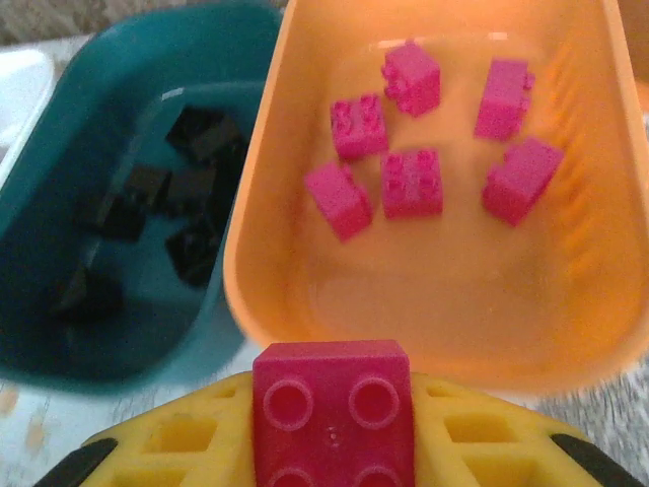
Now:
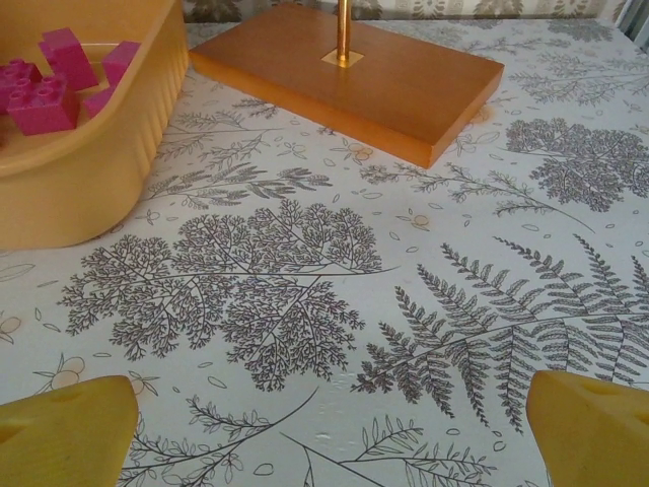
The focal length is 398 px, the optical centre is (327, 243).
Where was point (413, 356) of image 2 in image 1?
out of view
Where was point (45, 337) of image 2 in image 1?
out of view
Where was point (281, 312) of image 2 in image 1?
out of view
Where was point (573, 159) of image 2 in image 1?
out of view
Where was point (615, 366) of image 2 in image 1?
out of view
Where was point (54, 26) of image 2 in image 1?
[378, 30]
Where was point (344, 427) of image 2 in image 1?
out of view
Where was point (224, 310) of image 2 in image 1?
out of view
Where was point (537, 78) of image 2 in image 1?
out of view
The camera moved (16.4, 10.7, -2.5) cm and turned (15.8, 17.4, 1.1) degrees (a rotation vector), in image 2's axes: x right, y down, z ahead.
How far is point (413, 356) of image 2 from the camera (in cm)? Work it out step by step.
In image 1: out of view, so can't triangulate
Estimated depth ≈ 16.8 cm
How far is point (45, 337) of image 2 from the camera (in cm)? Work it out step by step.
In image 1: out of view, so can't triangulate
Estimated depth ≈ 17.5 cm
